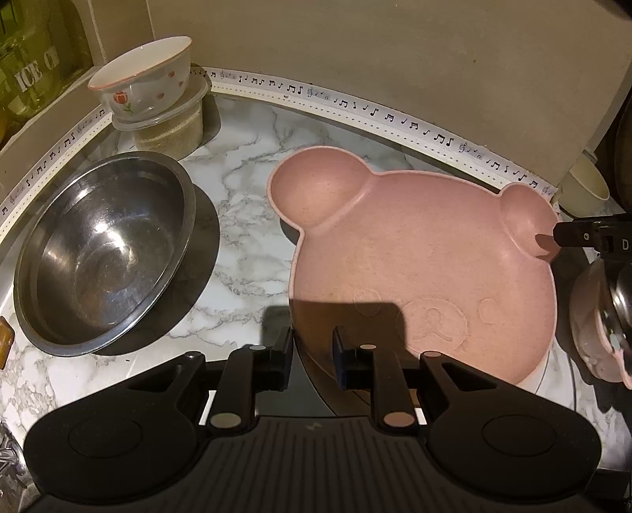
nearer of the spot at (525, 98) and the marble counter near (245, 221) = spot at (525, 98)
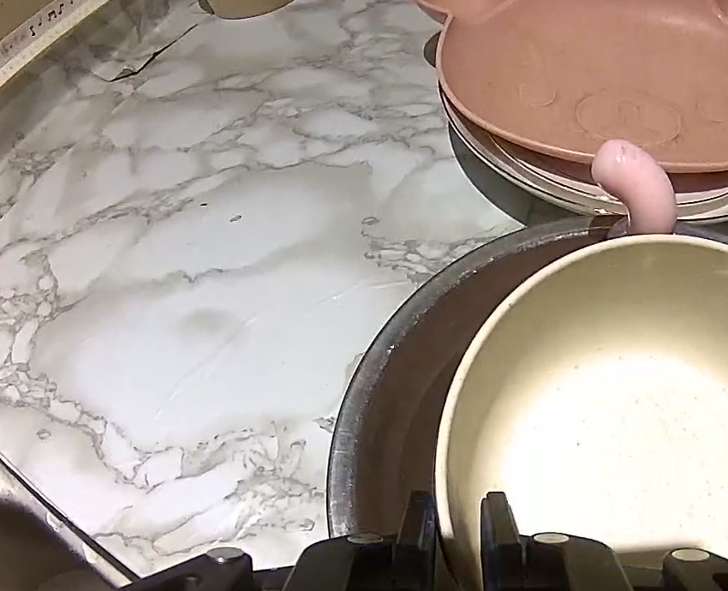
nearer of the bench near (189, 264) and the cream bowl near (651, 416) = cream bowl
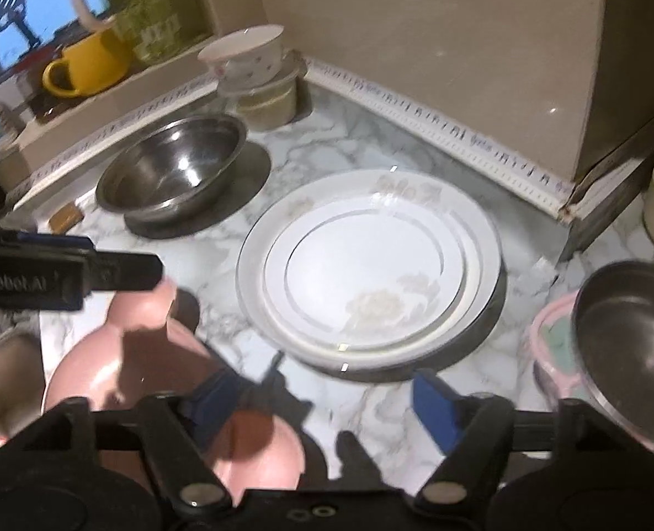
nearer of the spot at (118, 339) and the large steel bowl near (173, 169) = spot at (118, 339)
